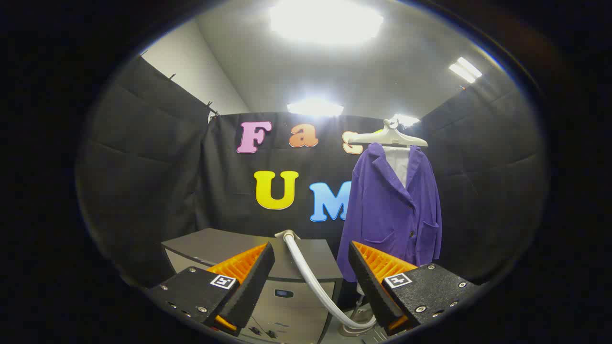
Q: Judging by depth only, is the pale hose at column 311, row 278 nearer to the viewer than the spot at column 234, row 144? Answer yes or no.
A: yes
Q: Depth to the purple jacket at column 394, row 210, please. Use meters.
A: 0.480 m
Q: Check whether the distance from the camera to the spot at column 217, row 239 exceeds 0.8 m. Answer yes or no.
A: no
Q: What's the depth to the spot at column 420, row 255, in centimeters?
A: 40.9 cm
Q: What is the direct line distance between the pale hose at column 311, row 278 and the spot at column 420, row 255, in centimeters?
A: 46.5 cm
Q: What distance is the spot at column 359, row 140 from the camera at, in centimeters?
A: 59.7 cm
